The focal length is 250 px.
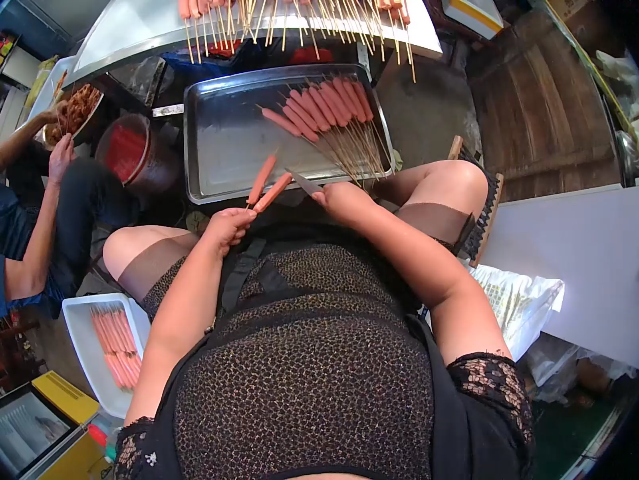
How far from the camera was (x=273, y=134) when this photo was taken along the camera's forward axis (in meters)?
0.524

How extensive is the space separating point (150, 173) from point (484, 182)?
85.8 cm

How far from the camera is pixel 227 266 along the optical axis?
431 millimetres

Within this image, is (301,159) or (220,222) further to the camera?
(301,159)

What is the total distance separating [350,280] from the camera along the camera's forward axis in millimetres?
357

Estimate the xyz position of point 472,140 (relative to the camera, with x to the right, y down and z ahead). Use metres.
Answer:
(0.692, -0.428, 0.873)

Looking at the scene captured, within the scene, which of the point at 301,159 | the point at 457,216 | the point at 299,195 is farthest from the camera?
the point at 299,195

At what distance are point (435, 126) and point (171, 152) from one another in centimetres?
101.7

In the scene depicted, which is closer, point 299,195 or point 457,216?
point 457,216

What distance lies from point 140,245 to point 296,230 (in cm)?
34.2

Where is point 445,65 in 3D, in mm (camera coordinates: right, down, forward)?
(642, -838, 863)

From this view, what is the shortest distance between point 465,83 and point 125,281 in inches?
57.98

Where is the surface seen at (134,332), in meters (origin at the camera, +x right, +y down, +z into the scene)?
(-0.388, 0.203, 0.387)

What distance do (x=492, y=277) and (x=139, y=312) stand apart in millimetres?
936

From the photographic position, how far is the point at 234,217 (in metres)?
0.453

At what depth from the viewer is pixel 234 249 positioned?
0.492 metres

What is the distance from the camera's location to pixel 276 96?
513mm

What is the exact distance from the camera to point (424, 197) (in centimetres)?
44.4

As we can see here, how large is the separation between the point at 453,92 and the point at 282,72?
0.861 m

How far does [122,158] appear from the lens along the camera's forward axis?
50.8cm

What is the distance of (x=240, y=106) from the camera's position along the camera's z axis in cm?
50.9

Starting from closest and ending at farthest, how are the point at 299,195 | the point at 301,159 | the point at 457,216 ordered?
the point at 457,216, the point at 301,159, the point at 299,195
